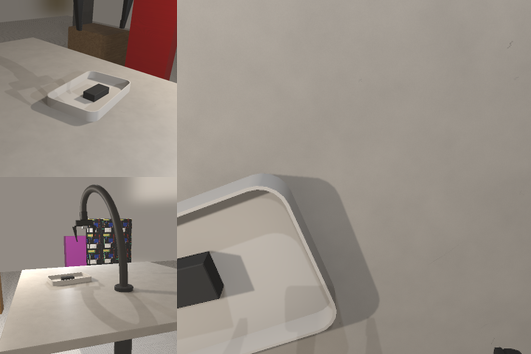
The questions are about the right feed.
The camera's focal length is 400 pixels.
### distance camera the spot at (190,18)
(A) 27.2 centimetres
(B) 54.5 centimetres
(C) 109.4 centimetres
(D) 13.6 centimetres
A

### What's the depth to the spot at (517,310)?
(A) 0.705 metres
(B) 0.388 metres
B

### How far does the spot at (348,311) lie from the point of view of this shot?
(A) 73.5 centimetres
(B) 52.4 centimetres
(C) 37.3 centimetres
C

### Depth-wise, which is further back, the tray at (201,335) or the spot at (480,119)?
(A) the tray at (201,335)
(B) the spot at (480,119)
A

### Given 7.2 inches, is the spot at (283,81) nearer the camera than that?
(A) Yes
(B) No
B

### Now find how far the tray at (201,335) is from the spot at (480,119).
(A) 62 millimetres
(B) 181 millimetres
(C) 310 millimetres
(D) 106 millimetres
C

